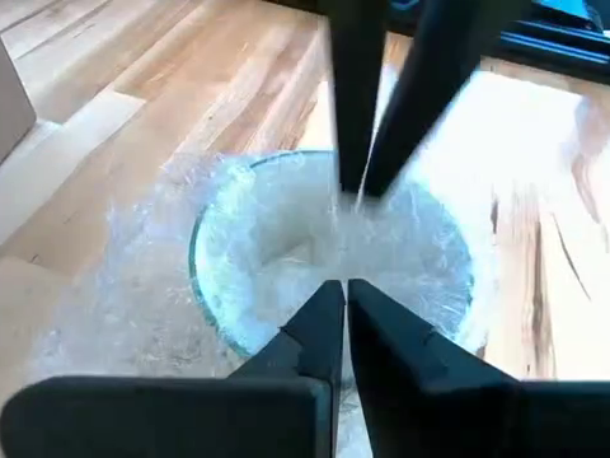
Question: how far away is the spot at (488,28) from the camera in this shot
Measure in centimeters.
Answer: I'd estimate 8.6 centimeters.

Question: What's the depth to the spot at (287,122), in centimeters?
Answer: Estimated at 33.1 centimeters.

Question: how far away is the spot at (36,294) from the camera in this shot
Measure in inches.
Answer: I'd estimate 8.2 inches.

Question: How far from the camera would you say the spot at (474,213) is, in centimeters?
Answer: Around 29.2 centimeters.

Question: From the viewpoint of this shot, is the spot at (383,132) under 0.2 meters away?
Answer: yes

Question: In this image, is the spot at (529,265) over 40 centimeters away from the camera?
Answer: no

